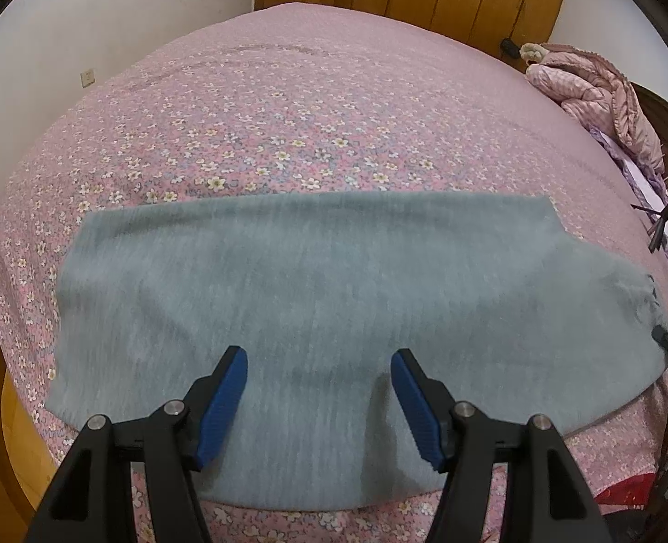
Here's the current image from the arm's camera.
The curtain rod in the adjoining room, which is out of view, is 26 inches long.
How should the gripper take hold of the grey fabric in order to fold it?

It should pinch the fabric gently at an edge or corner, lift it slowly, and avoid catching the floral cloth underneath.

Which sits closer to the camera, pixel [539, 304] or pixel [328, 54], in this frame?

pixel [539, 304]

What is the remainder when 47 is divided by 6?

The remainder is 5.

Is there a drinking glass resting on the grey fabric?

No, there is no drinking glass on the grey fabric.

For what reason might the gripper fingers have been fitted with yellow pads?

The pads are blue, not yellow.

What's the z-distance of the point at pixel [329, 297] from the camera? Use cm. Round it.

13 cm

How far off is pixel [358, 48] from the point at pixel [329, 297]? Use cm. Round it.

46 cm

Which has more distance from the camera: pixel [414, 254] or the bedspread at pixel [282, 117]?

the bedspread at pixel [282, 117]

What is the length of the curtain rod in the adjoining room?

The curtain rod is 26 inches long.

